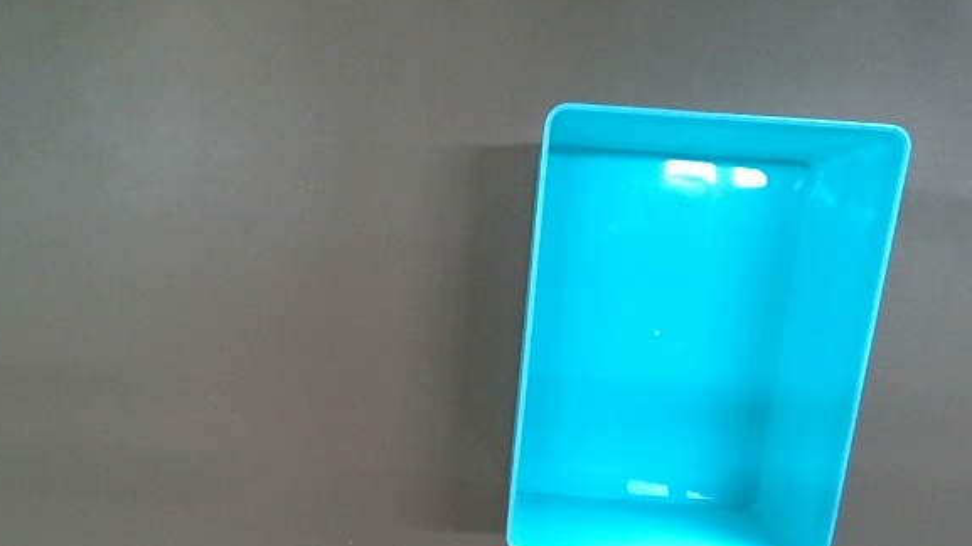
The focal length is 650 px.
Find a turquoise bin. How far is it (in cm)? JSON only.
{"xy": [711, 246], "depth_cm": 53.7}
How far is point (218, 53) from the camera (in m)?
0.521
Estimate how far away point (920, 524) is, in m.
0.576
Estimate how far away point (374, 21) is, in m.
0.513
